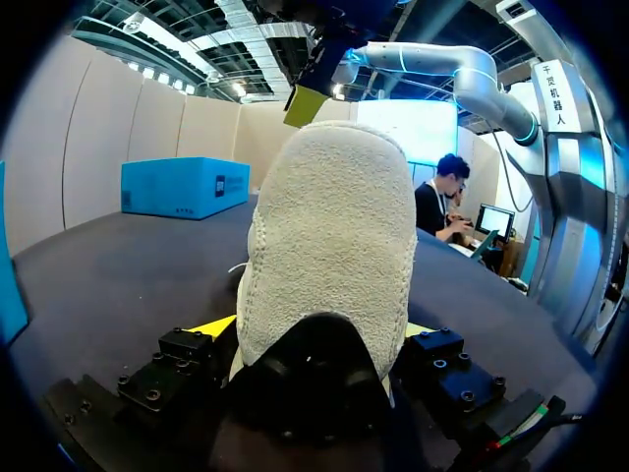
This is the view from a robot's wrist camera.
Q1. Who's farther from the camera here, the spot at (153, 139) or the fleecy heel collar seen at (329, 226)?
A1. the spot at (153, 139)

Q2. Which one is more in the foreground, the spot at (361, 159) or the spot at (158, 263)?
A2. the spot at (361, 159)

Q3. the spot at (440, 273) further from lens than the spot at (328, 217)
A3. yes

